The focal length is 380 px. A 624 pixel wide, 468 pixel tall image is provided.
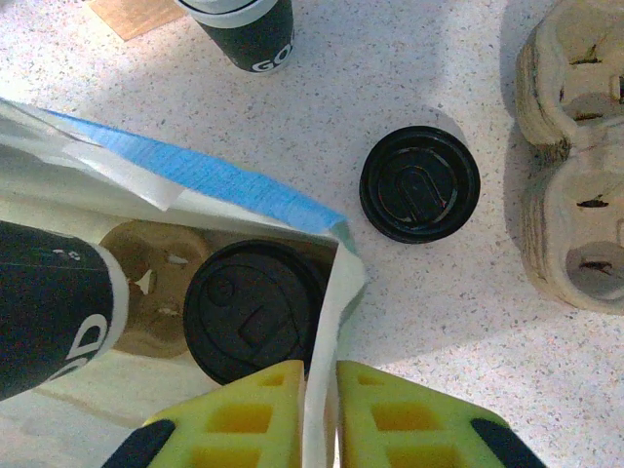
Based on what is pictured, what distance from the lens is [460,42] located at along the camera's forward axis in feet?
1.106

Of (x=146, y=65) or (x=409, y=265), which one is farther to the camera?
(x=146, y=65)

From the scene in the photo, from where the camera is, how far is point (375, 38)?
0.346 m

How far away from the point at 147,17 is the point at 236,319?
12.11 inches

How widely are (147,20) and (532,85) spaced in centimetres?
33.7

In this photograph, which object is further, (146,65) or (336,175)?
(146,65)

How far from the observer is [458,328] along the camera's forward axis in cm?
31.8

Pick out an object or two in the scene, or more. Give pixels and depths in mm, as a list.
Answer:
- pulp cup tray [575,165]: 243 mm

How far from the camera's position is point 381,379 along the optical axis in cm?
7.9

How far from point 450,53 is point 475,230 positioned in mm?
160

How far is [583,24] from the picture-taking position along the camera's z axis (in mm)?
262

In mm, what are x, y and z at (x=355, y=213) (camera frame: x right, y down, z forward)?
(37, -22, 336)

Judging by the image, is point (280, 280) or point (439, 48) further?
point (439, 48)

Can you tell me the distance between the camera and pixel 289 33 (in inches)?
12.40

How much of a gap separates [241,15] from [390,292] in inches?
9.34

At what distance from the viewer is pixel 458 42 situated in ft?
1.107

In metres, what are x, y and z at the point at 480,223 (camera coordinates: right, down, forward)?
(0.142, -0.012, 0.323)

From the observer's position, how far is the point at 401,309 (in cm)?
32.5
